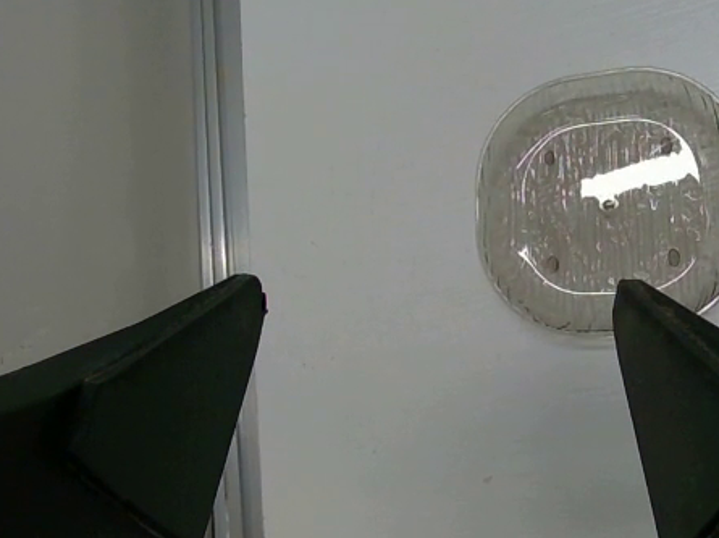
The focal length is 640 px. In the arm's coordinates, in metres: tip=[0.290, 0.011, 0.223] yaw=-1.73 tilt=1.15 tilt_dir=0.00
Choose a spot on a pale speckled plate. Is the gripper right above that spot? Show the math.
Pale speckled plate: pixel (614, 173)
Spot straight below the gripper: (584, 340)
Gap right in the image ≈ 0.022 m
Gap up in the image ≈ 0.090 m
Image right, in the arm's axes = (cos(yaw), sin(yaw)) = (cos(-1.73), sin(-1.73)) = (-0.159, -0.987)
Image up, in the arm's axes = (-sin(yaw), cos(yaw)) = (0.987, -0.159)
Move = gap right × image right + gap up × image up = 0.022 × (-0.159, -0.987) + 0.090 × (0.987, -0.159) = (0.085, -0.036) m
New position = tip + move = (0.290, 0.011) + (0.085, -0.036) = (0.375, -0.025) m
Length of the move = √(0.085² + (-0.036)²) = 0.092 m
Lined up (within 0.02 m)? 0.092 ≥ 0.02, so no
